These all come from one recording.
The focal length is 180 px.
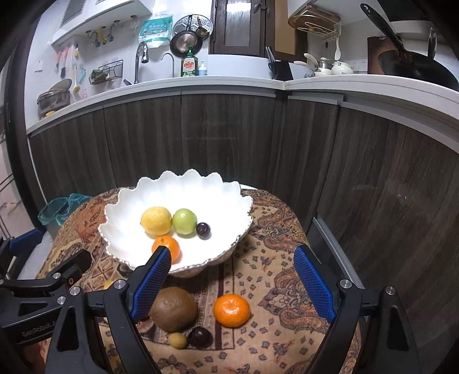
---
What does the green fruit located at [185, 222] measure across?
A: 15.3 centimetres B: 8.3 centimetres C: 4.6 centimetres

C

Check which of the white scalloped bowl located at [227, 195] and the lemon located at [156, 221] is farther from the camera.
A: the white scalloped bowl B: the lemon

A

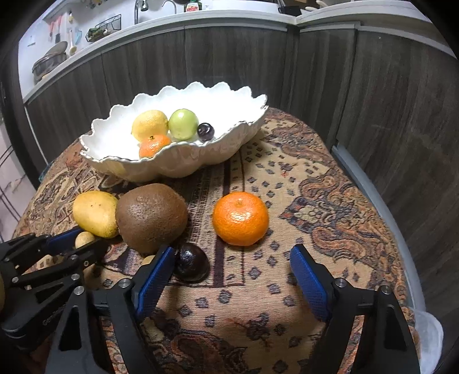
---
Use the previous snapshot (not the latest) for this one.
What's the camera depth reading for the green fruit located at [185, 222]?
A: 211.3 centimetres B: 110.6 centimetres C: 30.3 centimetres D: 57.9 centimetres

C

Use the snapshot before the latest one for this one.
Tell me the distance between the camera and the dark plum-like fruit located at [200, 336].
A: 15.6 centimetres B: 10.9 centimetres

A

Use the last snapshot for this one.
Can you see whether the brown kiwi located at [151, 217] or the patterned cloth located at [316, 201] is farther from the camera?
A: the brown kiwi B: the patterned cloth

B

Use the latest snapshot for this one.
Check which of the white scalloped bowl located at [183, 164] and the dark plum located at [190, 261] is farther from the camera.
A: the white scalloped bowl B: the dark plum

A

